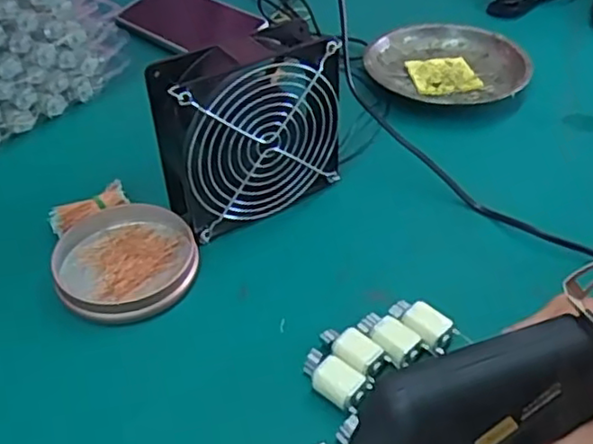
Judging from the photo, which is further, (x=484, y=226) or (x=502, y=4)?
(x=502, y=4)

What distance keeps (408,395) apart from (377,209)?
0.828 ft

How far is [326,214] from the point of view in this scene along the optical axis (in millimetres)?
476

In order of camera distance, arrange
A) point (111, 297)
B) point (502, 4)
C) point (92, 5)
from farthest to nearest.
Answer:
1. point (502, 4)
2. point (92, 5)
3. point (111, 297)

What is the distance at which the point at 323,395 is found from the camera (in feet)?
1.161

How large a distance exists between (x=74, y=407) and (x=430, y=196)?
27.8 centimetres

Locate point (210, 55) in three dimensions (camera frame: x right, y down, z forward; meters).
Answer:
(-0.054, -0.105, 0.402)

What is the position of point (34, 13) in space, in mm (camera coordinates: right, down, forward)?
(-206, -164, 500)

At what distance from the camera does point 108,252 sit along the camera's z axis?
441 millimetres

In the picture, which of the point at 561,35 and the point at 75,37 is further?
the point at 561,35

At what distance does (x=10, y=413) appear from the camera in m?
0.358

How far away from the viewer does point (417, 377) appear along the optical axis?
241mm

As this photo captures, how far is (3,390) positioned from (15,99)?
254 mm

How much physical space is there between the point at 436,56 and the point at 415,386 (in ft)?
1.508

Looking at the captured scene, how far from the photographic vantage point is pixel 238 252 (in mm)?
441

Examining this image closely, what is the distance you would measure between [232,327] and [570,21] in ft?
1.721

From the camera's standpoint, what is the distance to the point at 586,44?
0.658 meters

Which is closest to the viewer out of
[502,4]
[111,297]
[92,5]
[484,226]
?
[111,297]

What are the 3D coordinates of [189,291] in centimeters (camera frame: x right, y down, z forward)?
(-6.7, 4.3, 41.3)

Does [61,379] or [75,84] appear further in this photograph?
[75,84]

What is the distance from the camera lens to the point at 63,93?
55.0 centimetres

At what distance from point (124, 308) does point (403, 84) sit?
33.0 centimetres

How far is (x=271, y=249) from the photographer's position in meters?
0.445
